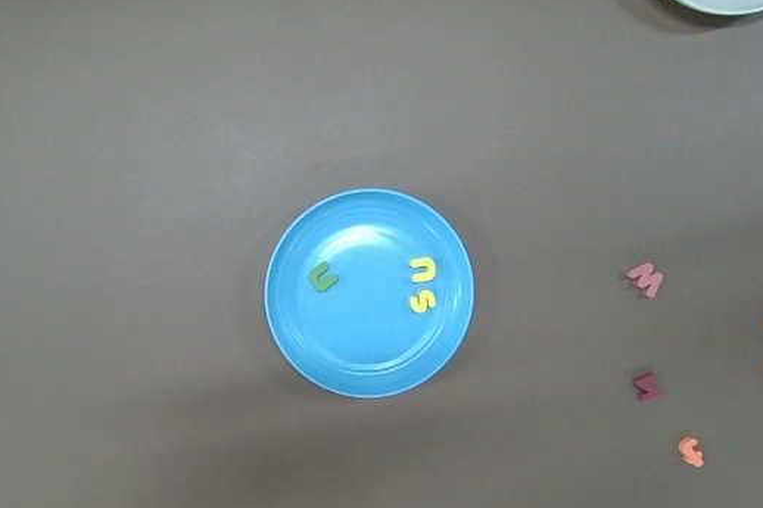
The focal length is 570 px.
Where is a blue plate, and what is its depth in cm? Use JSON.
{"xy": [370, 274], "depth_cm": 55.4}
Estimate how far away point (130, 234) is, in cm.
54.9
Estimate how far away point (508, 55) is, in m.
0.533
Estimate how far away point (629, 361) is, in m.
0.574
